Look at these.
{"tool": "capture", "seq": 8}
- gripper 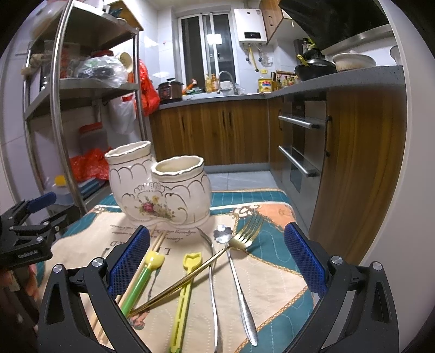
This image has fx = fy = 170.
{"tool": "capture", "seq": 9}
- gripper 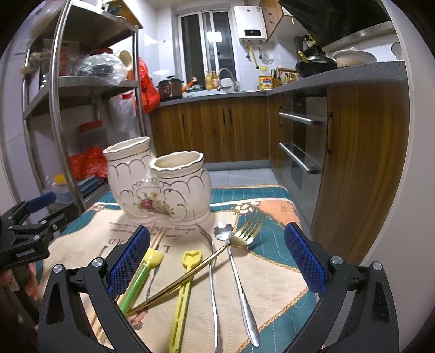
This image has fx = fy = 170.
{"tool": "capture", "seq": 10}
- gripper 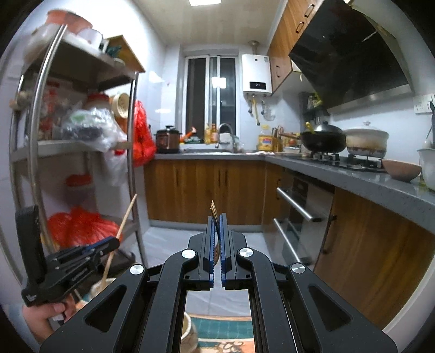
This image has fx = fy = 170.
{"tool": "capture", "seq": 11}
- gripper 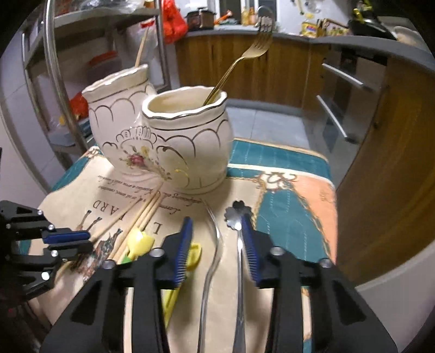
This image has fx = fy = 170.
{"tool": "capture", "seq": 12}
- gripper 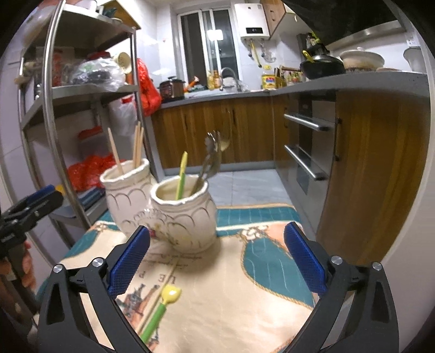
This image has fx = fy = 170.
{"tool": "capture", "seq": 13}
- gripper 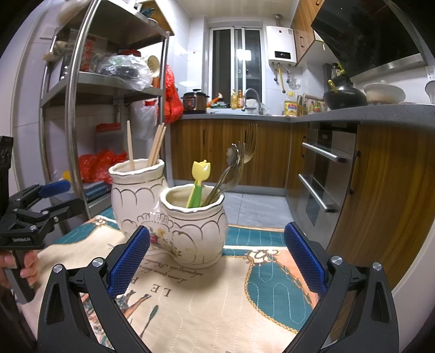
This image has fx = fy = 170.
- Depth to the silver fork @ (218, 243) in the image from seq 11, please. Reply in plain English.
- Around 14.6cm.
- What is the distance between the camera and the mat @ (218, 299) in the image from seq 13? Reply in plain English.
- I'd estimate 16.1cm.
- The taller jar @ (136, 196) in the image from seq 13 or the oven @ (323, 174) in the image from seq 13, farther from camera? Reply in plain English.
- The oven is more distant.
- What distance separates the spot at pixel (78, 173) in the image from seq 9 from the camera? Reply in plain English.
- That's 49.3cm.
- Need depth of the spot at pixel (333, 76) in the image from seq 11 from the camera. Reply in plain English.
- I'd say 59.3cm.
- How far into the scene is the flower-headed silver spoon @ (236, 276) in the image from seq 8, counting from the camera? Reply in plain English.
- It's 16.7cm away.
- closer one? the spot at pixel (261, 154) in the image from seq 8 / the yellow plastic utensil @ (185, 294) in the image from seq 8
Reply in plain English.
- Looks like the yellow plastic utensil @ (185, 294) in the image from seq 8.
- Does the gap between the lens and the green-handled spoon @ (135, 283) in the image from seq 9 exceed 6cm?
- Yep.
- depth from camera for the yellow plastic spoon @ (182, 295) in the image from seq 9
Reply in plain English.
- Roughly 13.7cm from the viewpoint.
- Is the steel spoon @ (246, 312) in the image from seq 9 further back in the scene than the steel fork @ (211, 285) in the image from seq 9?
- Nope.
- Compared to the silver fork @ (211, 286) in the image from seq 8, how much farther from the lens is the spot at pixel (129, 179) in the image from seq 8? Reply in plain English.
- 6.8cm.
